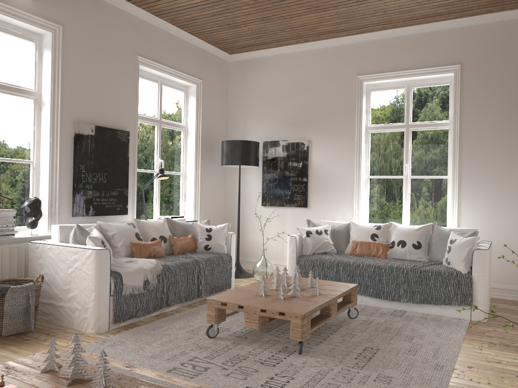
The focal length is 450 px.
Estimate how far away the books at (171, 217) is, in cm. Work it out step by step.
Opposite edges: (159, 217), (184, 217)
True size ≈ 31.8 cm
Size in the image = 184 − 159 = 25 px
Distance from the camera = focal length × true size ÷ size in the image = 450 × 31.8 ÷ 25 = 572.4 cm
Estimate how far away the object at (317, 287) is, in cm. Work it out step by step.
Opposite edges: (318, 277), (313, 295)
True size ≈ 14.3 cm
Size in the image = √((318 − 313)² + (295 − 277)²) = 19 px
Distance from the camera = focal length × true size ÷ size in the image = 450 × 14.3 ÷ 19 = 338.7 cm
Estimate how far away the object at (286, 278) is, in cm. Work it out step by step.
Opposite edges: (284, 267), (288, 287)
True size ≈ 17.8 cm
Size in the image = √((288 − 284)² + (287 − 267)²) = 20 px
Distance from the camera = focal length × true size ÷ size in the image = 450 × 17.8 ÷ 20 = 400.5 cm
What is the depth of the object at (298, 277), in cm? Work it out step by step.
Opposite edges: (296, 265), (291, 289)
True size ≈ 20.5 cm
Size in the image = √((296 − 291)² + (289 − 265)²) = 25 px
Distance from the camera = focal length × true size ÷ size in the image = 450 × 20.5 ÷ 25 = 369.0 cm
